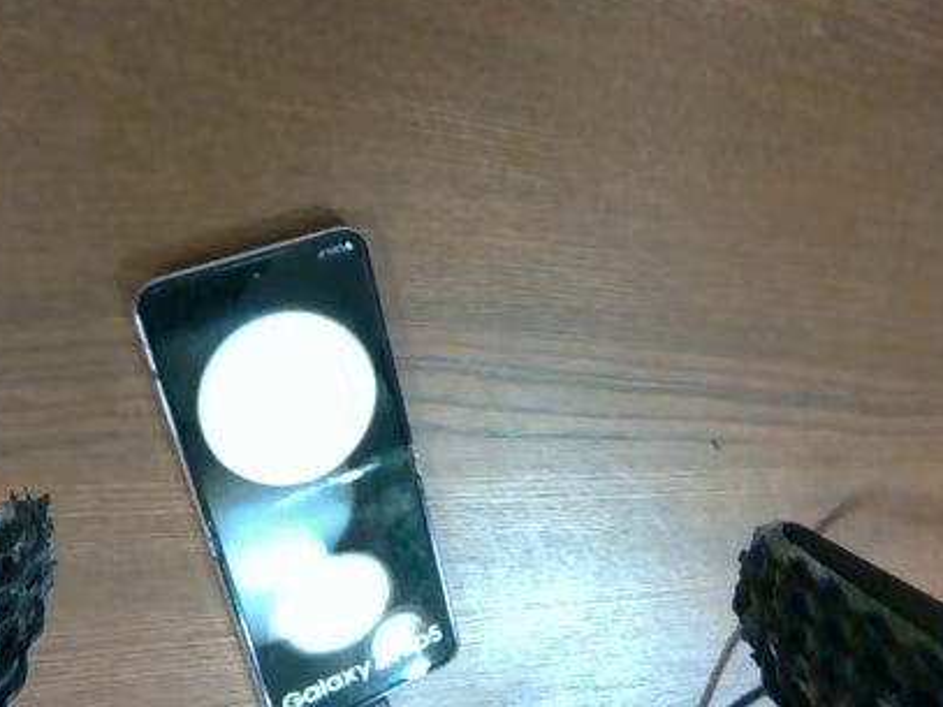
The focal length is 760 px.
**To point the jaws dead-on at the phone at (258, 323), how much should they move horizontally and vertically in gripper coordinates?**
Move the gripper 46 mm to the left and 37 mm down.

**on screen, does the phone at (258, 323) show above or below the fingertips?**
In the camera image, the phone at (258, 323) is above the fingertips.

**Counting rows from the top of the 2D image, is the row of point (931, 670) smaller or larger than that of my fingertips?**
The row number is larger for point (931, 670).

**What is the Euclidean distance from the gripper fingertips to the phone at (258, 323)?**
It's 143 mm.

